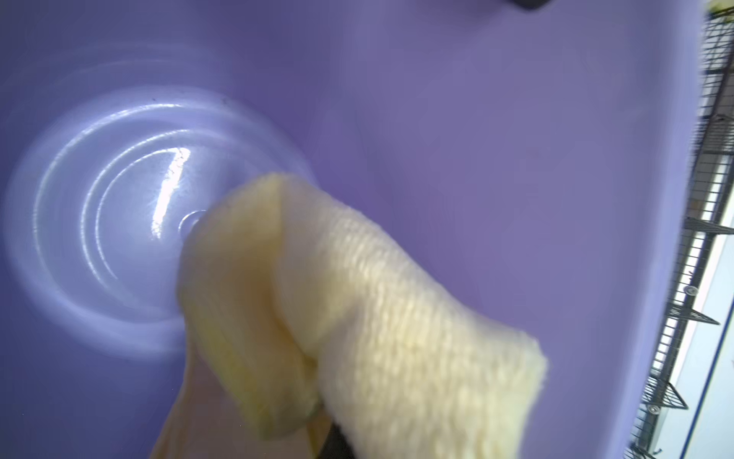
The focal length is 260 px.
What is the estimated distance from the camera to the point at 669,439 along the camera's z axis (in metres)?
0.411

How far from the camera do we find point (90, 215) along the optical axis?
114mm

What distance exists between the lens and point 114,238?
0.120m

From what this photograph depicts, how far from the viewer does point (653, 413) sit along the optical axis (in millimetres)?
405

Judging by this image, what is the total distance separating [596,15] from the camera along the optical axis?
0.171 ft

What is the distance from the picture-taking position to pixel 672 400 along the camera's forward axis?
15.84 inches

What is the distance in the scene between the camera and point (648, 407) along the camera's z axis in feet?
1.334
